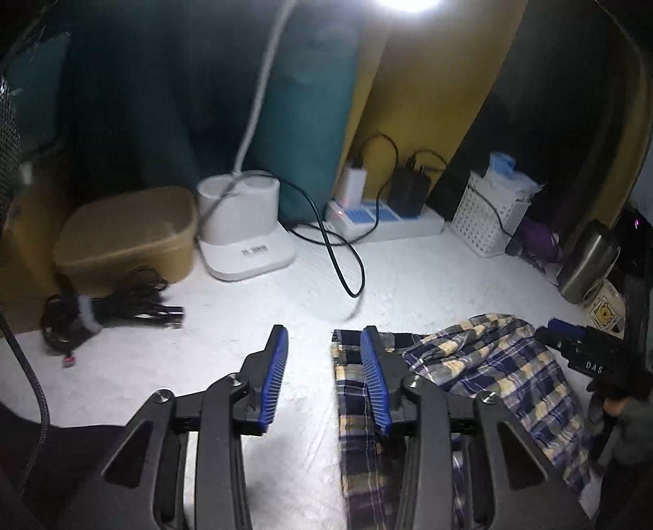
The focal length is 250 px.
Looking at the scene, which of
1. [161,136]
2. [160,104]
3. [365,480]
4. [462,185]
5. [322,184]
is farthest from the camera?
[462,185]

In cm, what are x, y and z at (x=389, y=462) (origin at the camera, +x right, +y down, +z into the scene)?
(4.5, 13.4, 13.0)

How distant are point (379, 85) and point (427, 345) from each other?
295 mm

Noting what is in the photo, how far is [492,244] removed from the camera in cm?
34.2

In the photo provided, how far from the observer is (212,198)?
225 mm

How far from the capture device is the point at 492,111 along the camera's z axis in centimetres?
26.2

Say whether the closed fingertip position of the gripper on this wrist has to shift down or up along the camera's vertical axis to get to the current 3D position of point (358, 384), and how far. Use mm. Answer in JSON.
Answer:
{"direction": "down", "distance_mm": 52}

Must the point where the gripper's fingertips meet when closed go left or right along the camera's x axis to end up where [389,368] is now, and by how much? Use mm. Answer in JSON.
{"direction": "right", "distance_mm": 24}

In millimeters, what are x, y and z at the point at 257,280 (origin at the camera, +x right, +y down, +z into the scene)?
(-69, 11, 249)

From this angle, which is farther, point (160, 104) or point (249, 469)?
point (160, 104)

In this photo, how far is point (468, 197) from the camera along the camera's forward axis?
358 mm

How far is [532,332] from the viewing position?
0.21m

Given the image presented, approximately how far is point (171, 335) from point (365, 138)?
0.32 meters

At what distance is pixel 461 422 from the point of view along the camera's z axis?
0.199 ft

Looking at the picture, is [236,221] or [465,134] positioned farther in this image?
[465,134]

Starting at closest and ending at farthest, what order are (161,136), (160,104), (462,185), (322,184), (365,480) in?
1. (365,480)
2. (160,104)
3. (161,136)
4. (322,184)
5. (462,185)

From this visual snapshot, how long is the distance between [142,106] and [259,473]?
1.088ft

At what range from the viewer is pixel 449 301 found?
274mm

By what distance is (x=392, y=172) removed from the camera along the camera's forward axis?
1.099 ft

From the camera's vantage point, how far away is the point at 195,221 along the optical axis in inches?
8.48

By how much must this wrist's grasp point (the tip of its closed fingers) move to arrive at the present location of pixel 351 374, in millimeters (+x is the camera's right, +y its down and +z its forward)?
(20, 45, 47)

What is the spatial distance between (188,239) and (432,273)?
0.29 metres

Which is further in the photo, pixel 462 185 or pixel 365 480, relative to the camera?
pixel 462 185

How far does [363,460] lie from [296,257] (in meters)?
0.22

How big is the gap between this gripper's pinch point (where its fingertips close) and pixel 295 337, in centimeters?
8.6

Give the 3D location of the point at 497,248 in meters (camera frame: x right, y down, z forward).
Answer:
(0.300, -0.036, 0.358)

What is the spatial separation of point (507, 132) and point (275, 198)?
0.38 meters
